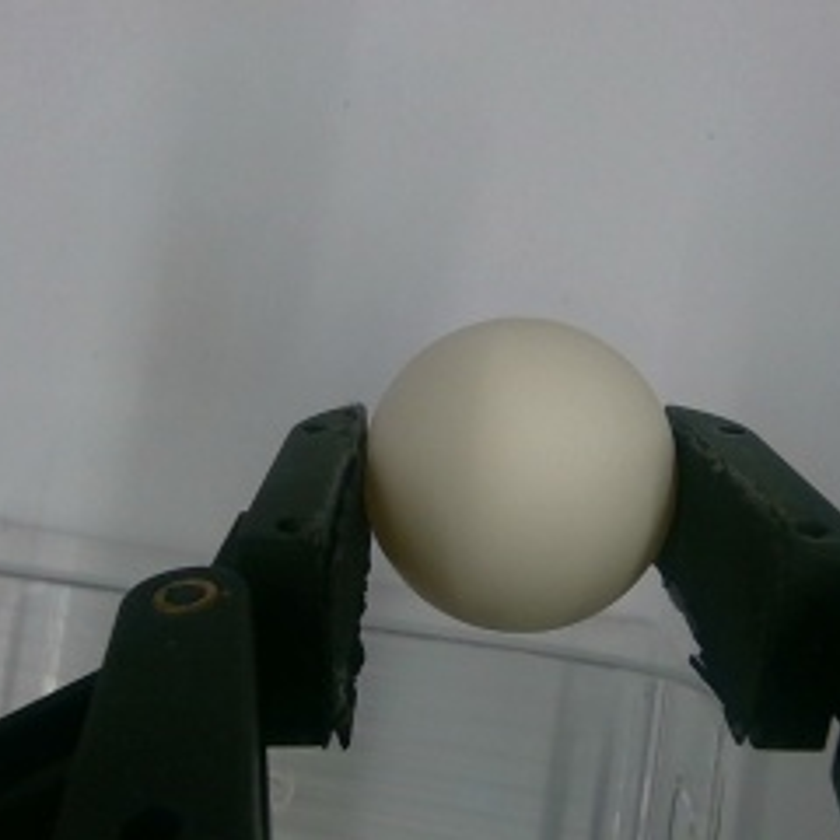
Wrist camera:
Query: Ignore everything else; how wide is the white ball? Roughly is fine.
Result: 3 centimeters.
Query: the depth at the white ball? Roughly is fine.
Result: 8 centimeters.
